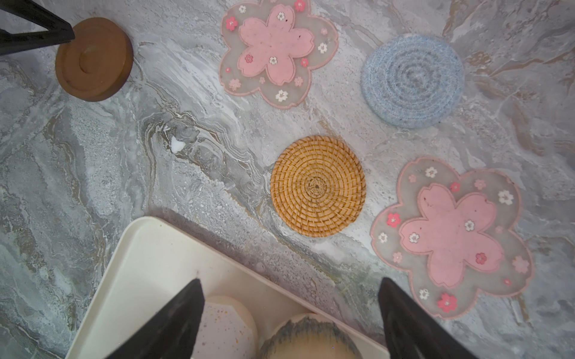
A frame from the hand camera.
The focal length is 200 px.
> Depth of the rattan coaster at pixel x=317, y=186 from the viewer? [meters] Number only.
0.232
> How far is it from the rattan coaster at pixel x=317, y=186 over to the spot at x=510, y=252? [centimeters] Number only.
20.3
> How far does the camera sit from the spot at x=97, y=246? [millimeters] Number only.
259
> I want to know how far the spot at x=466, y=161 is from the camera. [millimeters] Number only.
219
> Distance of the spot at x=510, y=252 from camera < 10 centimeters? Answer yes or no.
No.
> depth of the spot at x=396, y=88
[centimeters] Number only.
23.0
